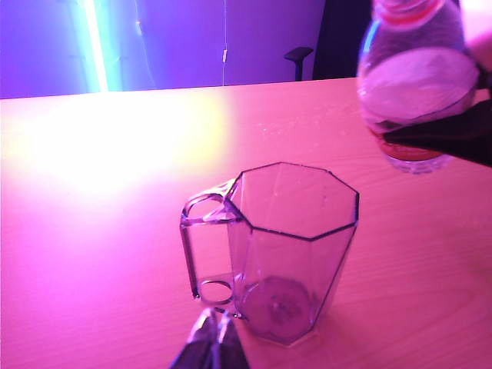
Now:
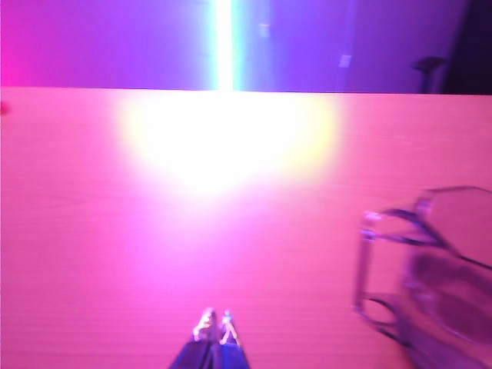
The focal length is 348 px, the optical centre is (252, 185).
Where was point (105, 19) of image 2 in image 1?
out of view
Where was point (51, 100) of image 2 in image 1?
out of view
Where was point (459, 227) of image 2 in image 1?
[275, 200]
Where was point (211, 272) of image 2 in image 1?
[53, 290]
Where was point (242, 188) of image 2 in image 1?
[96, 195]
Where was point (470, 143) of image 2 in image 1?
[319, 123]
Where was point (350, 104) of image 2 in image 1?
[216, 97]
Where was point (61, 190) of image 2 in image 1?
out of view
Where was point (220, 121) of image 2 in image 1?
[75, 126]
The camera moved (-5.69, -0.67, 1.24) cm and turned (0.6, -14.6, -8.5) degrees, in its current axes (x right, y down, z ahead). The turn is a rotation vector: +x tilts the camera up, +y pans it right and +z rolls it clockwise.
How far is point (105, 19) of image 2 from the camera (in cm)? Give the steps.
Match in image 1: out of view, so can't triangulate
Depth by eye ≈ 164.4 cm
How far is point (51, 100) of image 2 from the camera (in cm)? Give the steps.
Match in image 1: out of view, so can't triangulate
Depth by eye ≈ 62.3 cm
